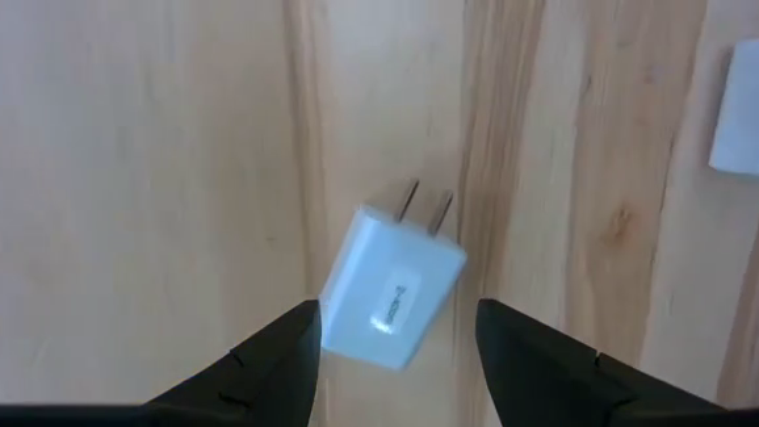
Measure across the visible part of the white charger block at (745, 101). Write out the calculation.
Real size ≈ 4.6 cm
Opposite edges: (745, 42), (745, 174)
Size in the image = 174 - 42 = 132 px
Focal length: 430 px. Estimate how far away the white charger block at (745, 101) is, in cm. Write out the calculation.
Depth = focal length * real size / size in the image = 430 * 4.6 / 132 = 15.0 cm
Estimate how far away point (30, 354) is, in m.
0.145
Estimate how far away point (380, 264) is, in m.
0.127
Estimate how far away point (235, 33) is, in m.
0.124
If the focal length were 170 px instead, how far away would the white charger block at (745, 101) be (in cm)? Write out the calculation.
Depth = focal length * real size / size in the image = 170 * 4.6 / 132 = 5.9 cm
